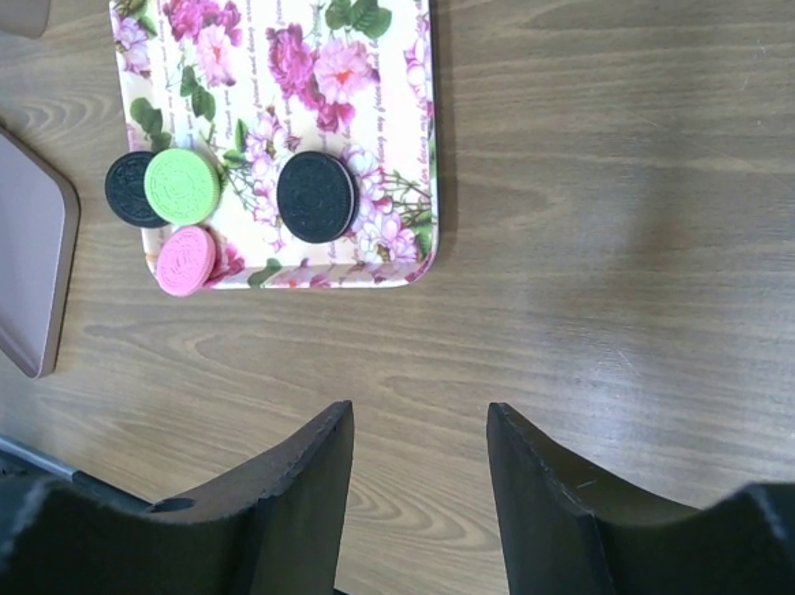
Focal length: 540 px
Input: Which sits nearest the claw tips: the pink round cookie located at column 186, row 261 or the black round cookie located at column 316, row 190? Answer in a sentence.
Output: It would be the black round cookie.
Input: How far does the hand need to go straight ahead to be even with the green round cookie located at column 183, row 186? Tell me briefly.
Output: 7.1in more.
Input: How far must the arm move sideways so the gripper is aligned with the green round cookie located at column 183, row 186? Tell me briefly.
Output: Around 5.4in left.
